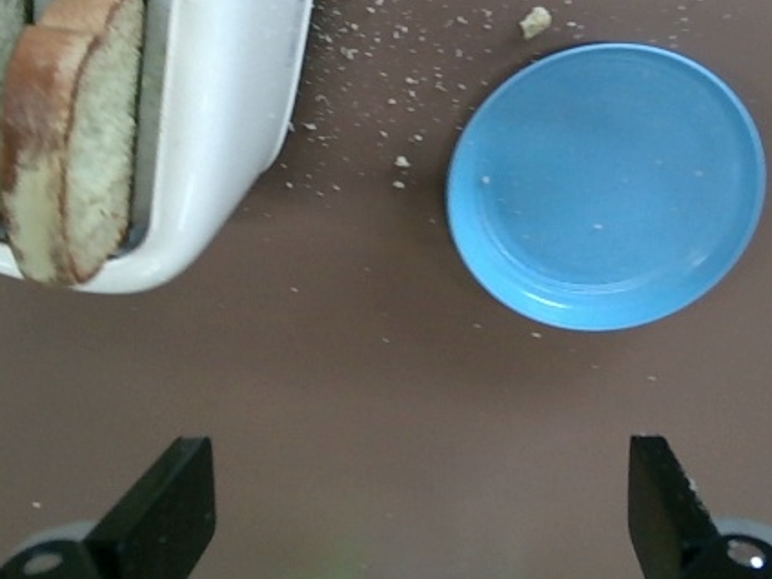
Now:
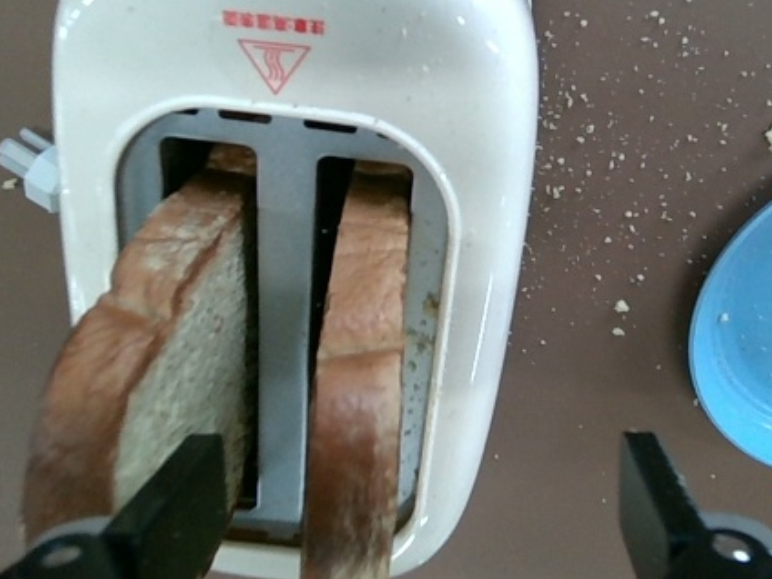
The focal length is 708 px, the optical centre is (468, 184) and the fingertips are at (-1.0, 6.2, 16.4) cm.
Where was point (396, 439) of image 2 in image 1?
[74, 75]
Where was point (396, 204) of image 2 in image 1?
out of view
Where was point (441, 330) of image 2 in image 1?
[166, 70]
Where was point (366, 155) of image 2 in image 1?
out of view
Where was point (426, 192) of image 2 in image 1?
out of view
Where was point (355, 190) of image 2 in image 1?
out of view
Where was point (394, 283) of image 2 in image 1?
out of view
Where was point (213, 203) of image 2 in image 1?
out of view
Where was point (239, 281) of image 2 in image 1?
[17, 17]
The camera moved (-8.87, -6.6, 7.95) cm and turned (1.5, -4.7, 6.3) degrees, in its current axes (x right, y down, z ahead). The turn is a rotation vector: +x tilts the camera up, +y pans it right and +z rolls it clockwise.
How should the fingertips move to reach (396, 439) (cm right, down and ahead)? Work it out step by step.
In image 1: (74, 75)
Lens distortion: small
Corrected for the turn = (74, 75) rotated by (-1.5, 4.7, -6.3) degrees = (140, 137)
Parallax in y = 137 - 439 = -302 px
Pixels from centre = 137 - 184 = -47 px
Depth = (focal length * move down - pixels from centre * move ahead) / parallax = (708 * (-6.6) - (-47) * 7.95) / (-302) = (-4672.8 - (-373.65)) / (-302) = -4299.15 / (-302) = 14.2 cm
Right of the camera = (x - centre x) * depth / focal length = (396 - 468) * 14.2 / 708 = -1.4 cm
Down from the camera = (y - centre y) * depth / focal length = (439 - 184) * 14.2 / 708 = 5.1 cm
From the fingertips = (right, down, depth) - fingertips = (-1.4, 5.1, 14.2) - (-1.0, 6.2, 16.4) = (-0.4, -1.1, -2.2) cm
Would closing now pinch that exact spot? maybe
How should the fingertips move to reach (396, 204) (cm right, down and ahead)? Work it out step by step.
In image 1: out of view, so can't triangulate
Depth ~ 19.0 cm
Right of the camera = (x - centre x) * depth / focal length = (396 - 468) * 19.0 / 708 = -1.9 cm
Down from the camera = (y - centre y) * depth / focal length = (204 - 184) * 19.0 / 708 = 0.5 cm
From the fingertips = (right, down, depth) - fingertips = (-1.9, 0.5, 19.0) - (-1.0, 6.2, 16.4) = (-0.9, -5.7, 2.6) cm
Would closing now pinch that exact spot? no
